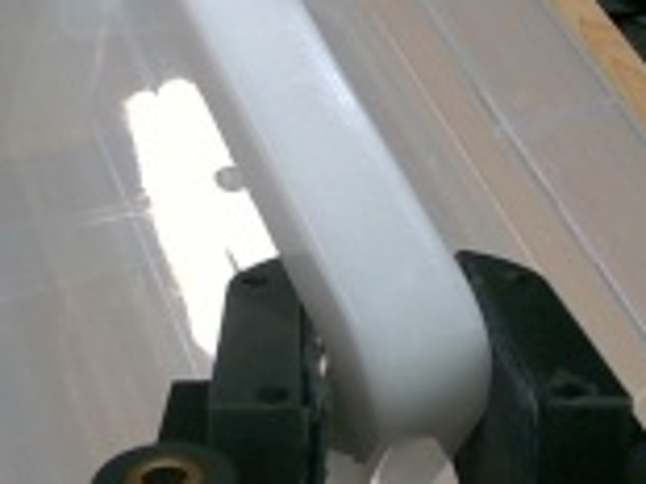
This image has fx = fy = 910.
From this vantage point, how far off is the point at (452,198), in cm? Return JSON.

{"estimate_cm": 38.9}

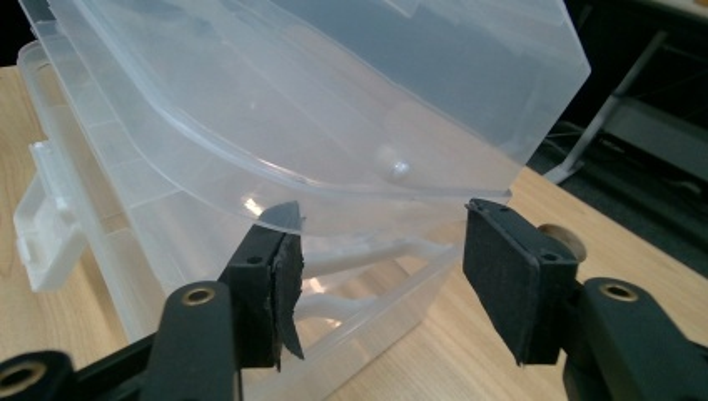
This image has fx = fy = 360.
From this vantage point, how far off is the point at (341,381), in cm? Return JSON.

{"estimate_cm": 22.7}

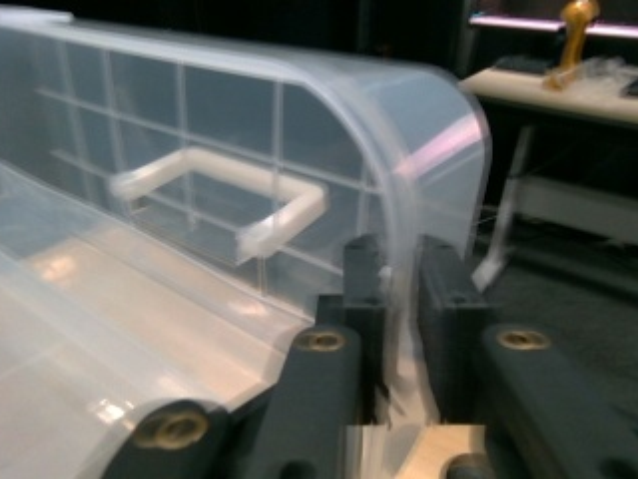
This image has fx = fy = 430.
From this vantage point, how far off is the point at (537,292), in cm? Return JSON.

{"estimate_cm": 145.6}

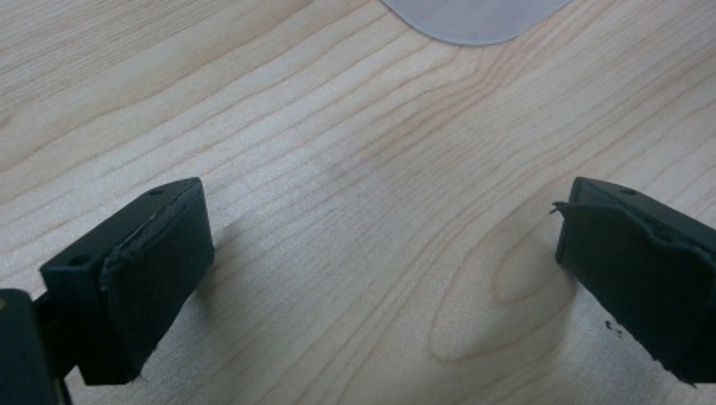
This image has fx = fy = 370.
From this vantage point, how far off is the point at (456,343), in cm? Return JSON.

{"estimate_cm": 8.9}

